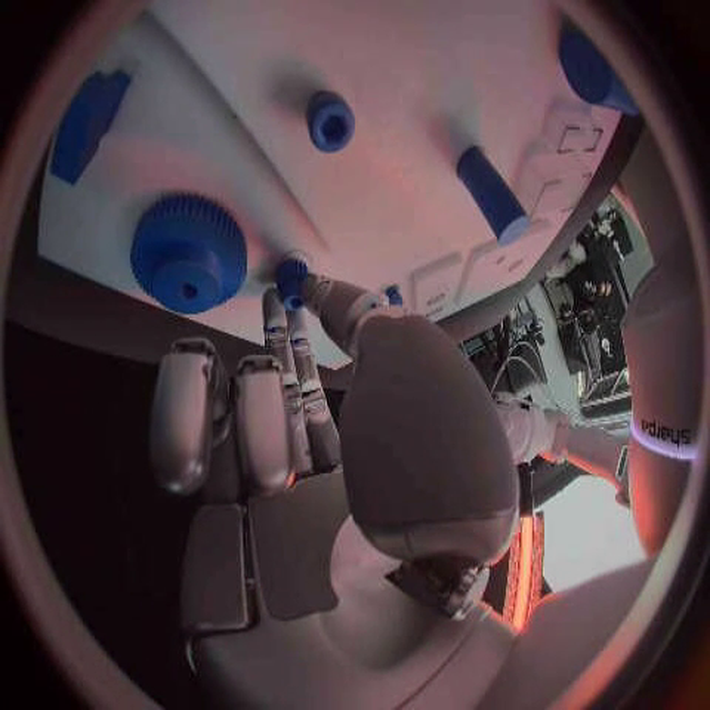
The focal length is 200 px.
camera distance: the point at [232, 299] less than the point at [414, 147]? Reply YES or NO.
NO
Which is at less depth: the point at [466, 250] or the point at [292, 173]?
the point at [292, 173]
Estimate depth: the point at [290, 206].
85 millimetres
